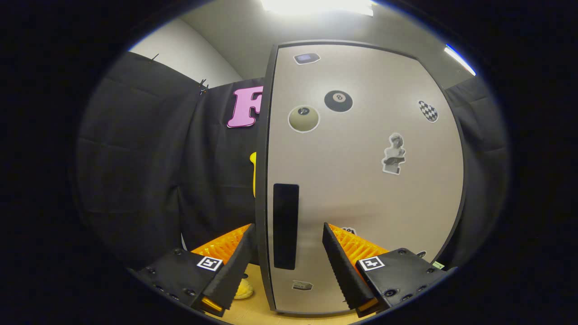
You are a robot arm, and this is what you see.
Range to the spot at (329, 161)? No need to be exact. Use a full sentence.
The picture puts the spot at (329, 161) at a depth of 19 centimetres.
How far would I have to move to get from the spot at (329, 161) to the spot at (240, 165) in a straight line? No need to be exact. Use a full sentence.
Measured point to point, the spot at (329, 161) and the spot at (240, 165) are 59 centimetres apart.
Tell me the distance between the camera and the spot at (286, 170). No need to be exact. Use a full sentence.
Along the camera's viewing axis, the spot at (286, 170) is 20 centimetres out.
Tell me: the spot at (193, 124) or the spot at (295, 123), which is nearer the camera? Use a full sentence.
Between the spot at (295, 123) and the spot at (193, 124), the nearer to the camera turns out to be the spot at (295, 123).
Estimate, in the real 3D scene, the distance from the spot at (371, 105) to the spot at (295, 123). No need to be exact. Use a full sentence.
The vector from the spot at (371, 105) to the spot at (295, 123) has a length of 12 centimetres.
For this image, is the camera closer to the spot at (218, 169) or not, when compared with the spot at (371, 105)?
No
